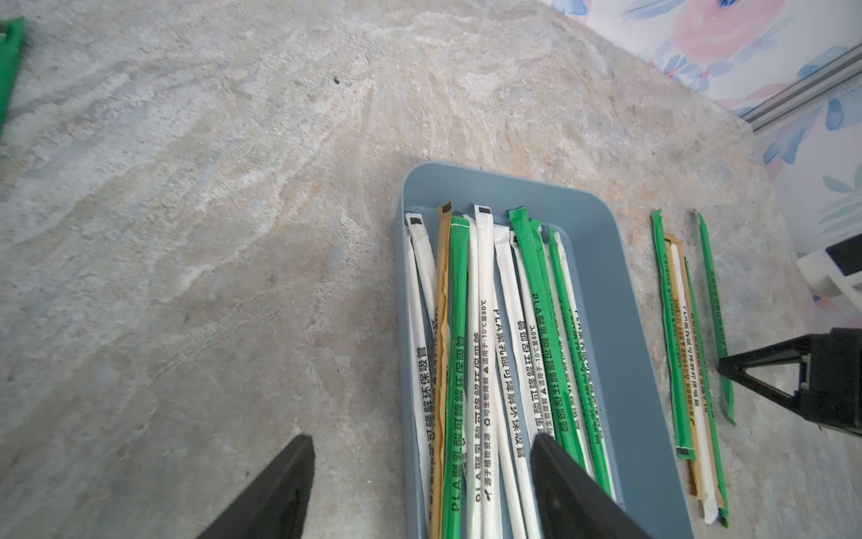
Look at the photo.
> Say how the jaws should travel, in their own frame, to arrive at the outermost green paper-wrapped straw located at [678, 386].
Move the gripper 227 millimeters right, 120 millimeters down and 137 millimeters forward.
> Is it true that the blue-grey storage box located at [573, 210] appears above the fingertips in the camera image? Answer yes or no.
Yes.
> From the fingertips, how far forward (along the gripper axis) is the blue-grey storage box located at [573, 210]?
Something like 183 millimeters.
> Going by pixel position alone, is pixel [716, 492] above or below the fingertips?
In the frame, pixel [716, 492] is below the fingertips.
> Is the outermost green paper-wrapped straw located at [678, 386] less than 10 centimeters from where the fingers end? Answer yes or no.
no
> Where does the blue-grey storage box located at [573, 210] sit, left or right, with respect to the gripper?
I'm going with right.
